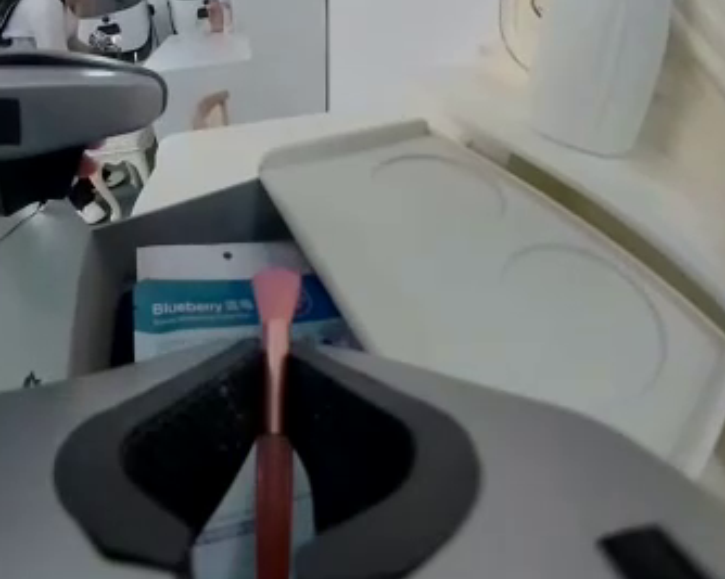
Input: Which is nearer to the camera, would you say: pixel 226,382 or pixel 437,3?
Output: pixel 226,382
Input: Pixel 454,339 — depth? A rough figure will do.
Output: about 13 cm
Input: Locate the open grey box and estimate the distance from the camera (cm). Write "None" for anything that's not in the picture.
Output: 107,287, 16 cm
